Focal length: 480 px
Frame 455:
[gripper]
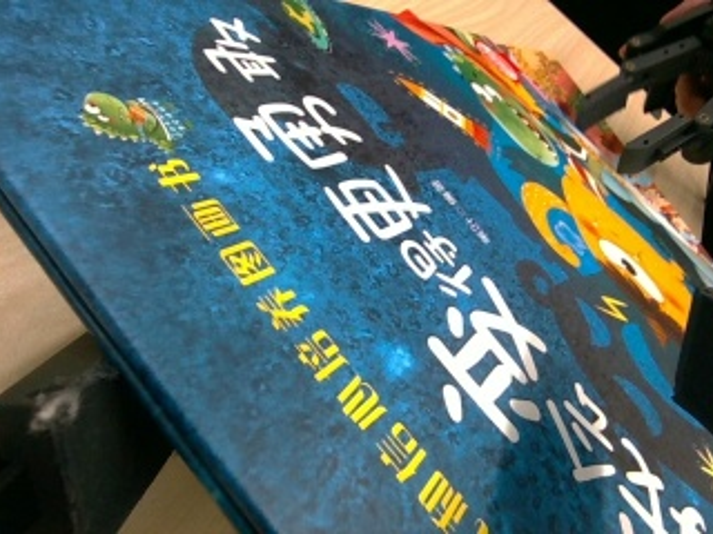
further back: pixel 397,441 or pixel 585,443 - Pixel 585,443
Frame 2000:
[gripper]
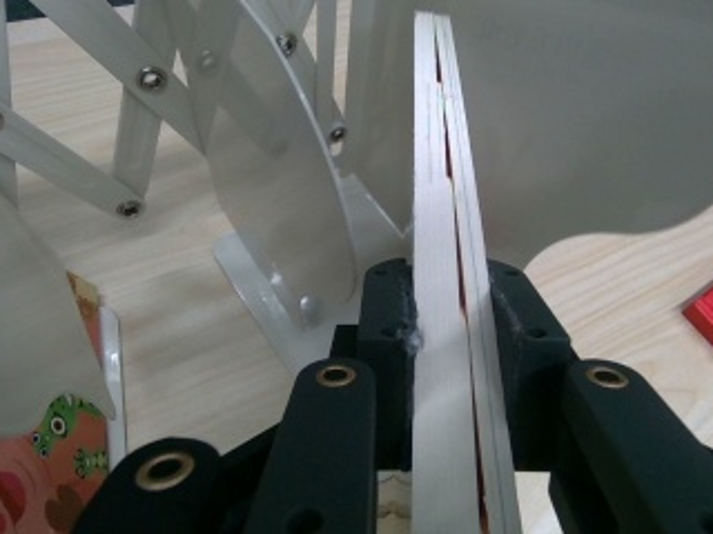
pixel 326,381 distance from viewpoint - 7.1 cm
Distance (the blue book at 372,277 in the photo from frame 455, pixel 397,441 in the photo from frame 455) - 3.1 cm
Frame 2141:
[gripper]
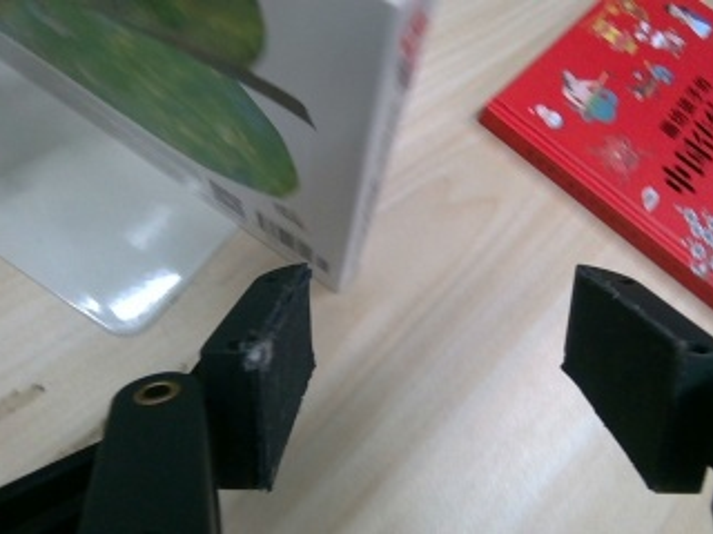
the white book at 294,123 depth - 11.1 cm
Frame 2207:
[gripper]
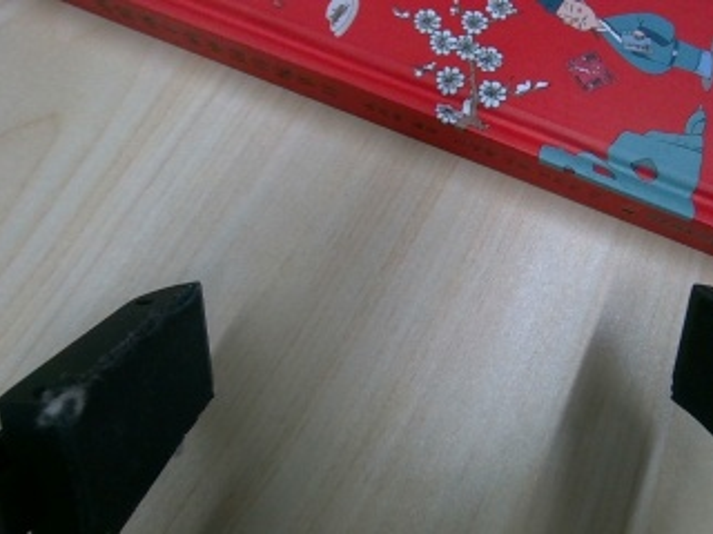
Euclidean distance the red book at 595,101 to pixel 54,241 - 12.5 cm
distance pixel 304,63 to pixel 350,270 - 4.9 cm
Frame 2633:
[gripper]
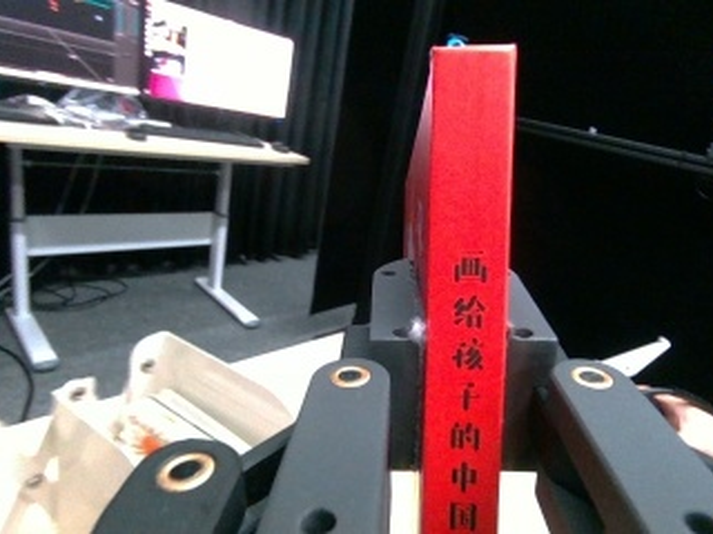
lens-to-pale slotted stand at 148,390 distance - 34.5 cm
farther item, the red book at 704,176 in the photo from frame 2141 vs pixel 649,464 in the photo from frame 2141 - The red book at 704,176 in the photo from frame 2141
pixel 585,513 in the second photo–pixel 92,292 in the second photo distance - 21.0 cm
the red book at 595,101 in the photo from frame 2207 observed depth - 10.8 cm
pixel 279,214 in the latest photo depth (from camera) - 285.4 cm
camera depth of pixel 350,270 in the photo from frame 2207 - 10.7 cm
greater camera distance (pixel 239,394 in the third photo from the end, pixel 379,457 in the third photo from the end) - Pixel 379,457 in the third photo from the end
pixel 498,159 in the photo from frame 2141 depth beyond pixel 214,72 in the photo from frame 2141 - 10.5 cm
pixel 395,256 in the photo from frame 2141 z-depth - 19.5 cm
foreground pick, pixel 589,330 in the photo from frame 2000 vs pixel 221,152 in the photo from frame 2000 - Pixel 221,152 in the photo from frame 2000
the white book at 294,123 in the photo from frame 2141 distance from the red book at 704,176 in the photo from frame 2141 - 21.0 cm
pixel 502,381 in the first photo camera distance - 9.3 cm
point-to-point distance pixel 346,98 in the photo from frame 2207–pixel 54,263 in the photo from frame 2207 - 7.3 cm
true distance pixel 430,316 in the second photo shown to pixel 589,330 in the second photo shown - 18.3 cm
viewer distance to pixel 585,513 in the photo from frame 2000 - 6.4 cm
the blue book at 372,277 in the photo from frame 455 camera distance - 9.1 cm
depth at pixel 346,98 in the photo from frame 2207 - 11.5 cm
